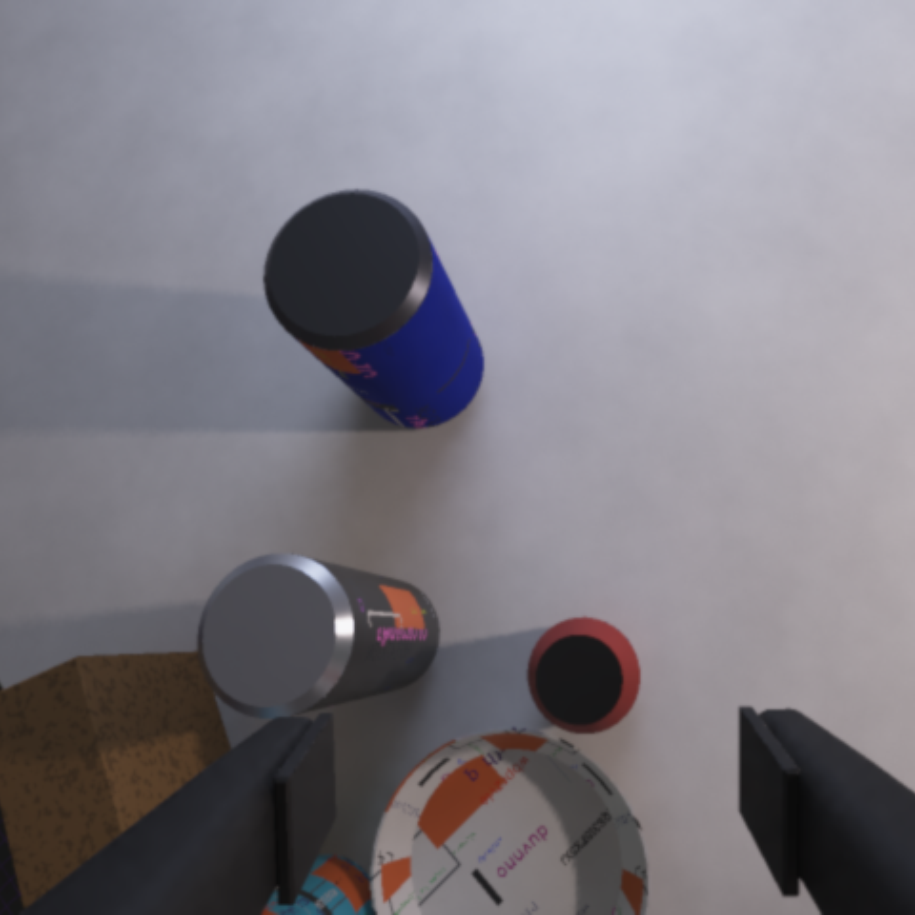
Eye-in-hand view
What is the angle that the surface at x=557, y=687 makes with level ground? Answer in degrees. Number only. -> 0
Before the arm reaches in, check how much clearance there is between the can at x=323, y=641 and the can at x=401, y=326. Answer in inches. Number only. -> 3.0
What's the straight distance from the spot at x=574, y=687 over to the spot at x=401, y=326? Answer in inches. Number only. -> 5.6
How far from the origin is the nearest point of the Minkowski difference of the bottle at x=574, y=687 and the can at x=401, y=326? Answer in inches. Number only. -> 4.7
